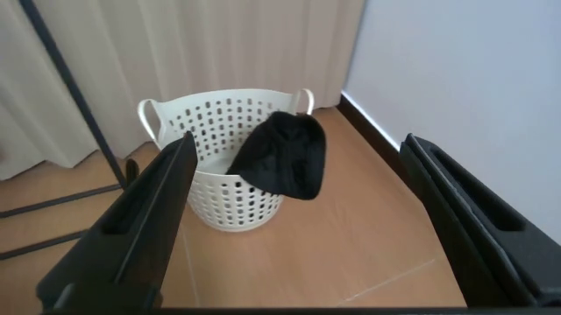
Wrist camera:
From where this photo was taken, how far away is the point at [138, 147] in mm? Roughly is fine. 1136 mm
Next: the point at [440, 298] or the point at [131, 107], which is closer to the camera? The point at [440, 298]
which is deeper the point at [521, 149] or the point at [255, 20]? The point at [255, 20]
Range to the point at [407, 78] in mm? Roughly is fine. 1035 mm
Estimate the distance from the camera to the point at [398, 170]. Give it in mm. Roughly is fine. 1142 mm
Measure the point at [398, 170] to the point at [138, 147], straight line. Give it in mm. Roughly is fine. 1065 mm
